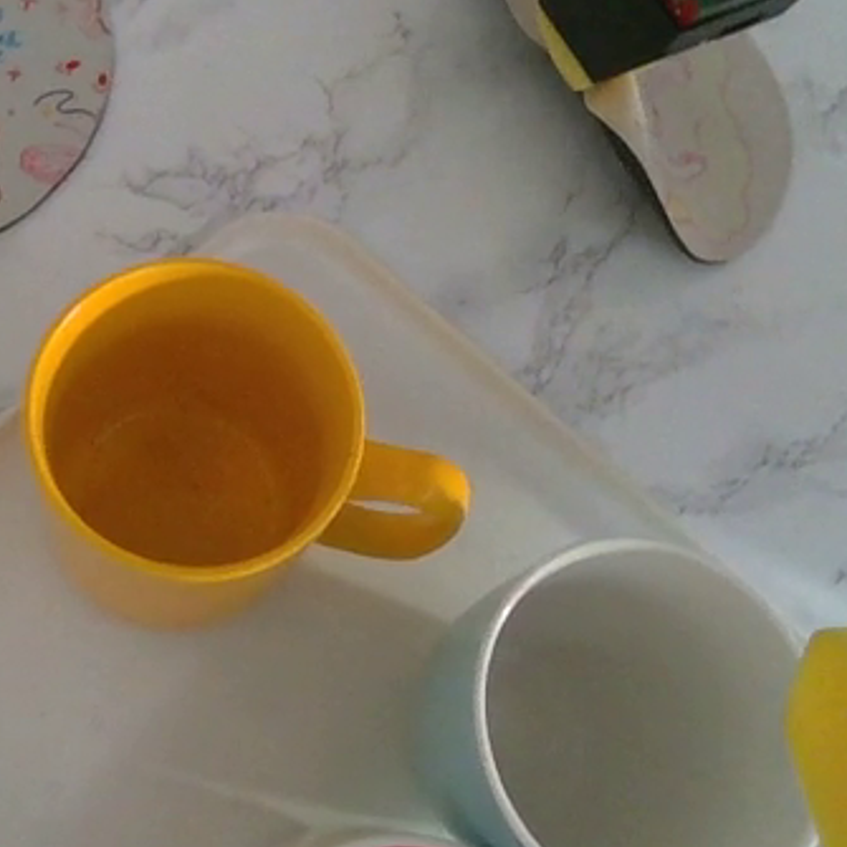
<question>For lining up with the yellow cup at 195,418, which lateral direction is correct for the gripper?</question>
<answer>Left</answer>
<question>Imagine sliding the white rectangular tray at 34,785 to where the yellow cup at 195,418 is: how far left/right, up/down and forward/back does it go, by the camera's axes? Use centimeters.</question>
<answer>Right: 4.4 centimeters, up: 10.4 centimeters, forward: 4.0 centimeters</answer>
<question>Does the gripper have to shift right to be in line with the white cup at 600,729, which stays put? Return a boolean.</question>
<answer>True</answer>
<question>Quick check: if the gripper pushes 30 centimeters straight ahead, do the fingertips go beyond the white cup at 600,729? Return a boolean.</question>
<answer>True</answer>
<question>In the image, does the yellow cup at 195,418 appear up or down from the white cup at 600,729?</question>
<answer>Up</answer>
